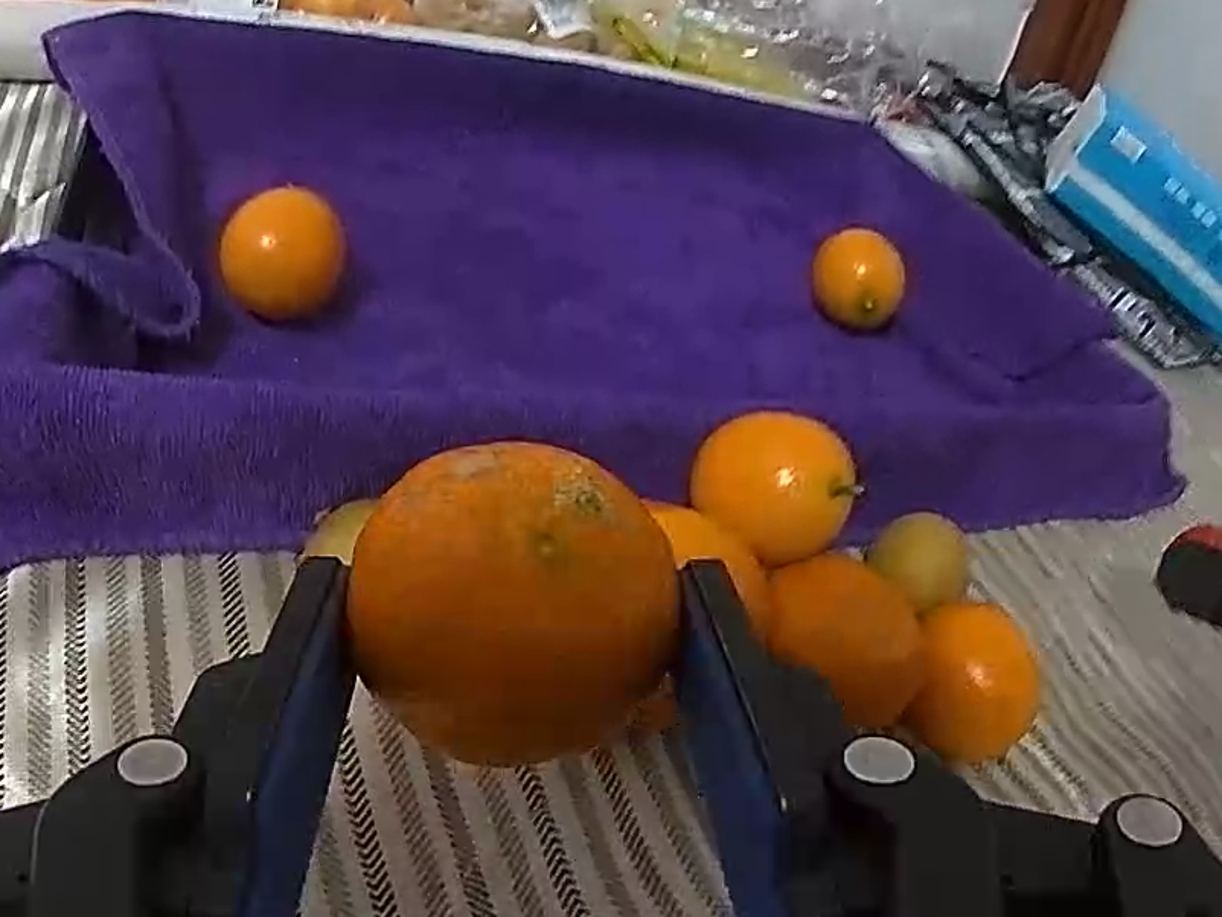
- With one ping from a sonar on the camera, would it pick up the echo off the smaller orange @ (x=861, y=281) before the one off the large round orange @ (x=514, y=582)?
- no
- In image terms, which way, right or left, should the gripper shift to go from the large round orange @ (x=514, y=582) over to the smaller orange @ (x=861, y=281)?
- right
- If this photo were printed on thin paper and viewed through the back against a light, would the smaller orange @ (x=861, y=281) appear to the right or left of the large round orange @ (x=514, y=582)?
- left
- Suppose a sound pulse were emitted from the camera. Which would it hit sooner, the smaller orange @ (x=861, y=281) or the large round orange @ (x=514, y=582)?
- the large round orange
